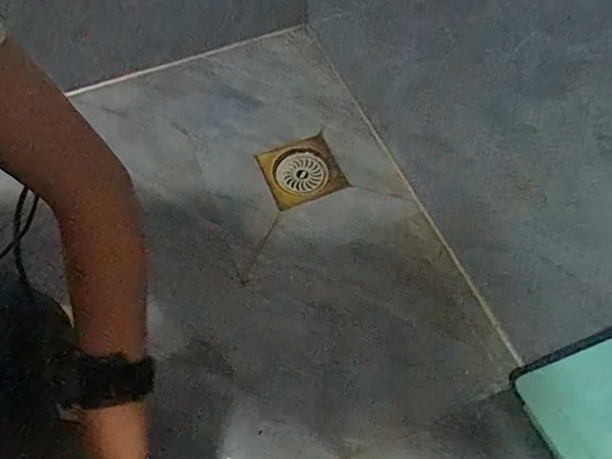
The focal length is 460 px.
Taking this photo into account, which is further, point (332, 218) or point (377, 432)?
point (332, 218)

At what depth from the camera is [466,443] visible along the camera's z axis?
1.503ft

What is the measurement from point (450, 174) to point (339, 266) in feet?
0.567

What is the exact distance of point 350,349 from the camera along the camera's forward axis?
50.9 centimetres

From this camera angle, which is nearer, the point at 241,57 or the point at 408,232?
the point at 408,232

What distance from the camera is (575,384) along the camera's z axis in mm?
287

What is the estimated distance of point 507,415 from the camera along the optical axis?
1.529 ft

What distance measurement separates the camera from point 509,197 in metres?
0.478

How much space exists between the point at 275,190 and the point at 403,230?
0.176 metres

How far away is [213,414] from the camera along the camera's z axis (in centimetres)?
46.2

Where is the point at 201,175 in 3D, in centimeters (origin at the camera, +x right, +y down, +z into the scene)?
(-14.0, -7.3, 61.3)

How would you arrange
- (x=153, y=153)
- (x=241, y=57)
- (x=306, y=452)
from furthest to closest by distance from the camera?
(x=241, y=57)
(x=153, y=153)
(x=306, y=452)

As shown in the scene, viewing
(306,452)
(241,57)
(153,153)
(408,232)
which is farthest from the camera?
(241,57)

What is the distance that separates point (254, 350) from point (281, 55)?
1.503ft

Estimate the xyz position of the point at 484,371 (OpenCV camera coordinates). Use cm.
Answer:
(18.5, 14.7, 48.4)

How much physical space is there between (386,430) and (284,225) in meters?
0.265

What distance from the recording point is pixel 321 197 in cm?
60.8

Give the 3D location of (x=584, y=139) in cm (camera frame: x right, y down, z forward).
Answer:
(20.6, -6.7, 35.0)

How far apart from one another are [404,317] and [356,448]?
0.487ft

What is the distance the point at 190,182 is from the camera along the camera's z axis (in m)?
0.615

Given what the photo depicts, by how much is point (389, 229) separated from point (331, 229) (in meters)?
0.071

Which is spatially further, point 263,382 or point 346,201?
point 346,201

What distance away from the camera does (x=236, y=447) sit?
0.452m
